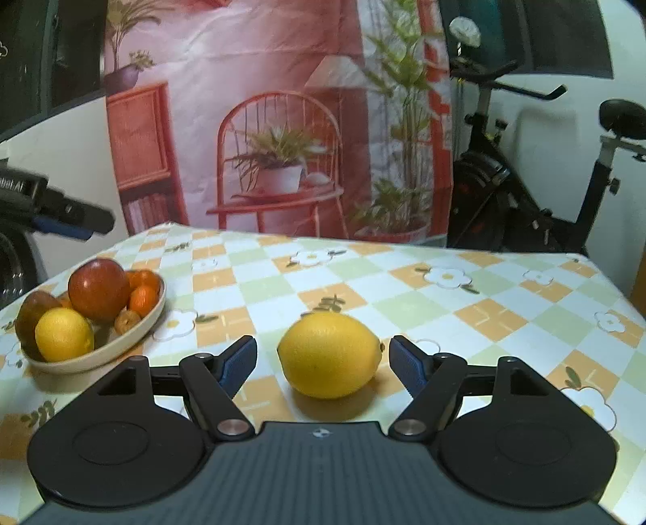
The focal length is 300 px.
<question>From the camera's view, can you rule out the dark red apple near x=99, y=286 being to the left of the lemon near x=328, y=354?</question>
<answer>No.</answer>
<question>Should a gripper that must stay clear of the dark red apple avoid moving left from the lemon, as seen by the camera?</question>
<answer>Yes.</answer>
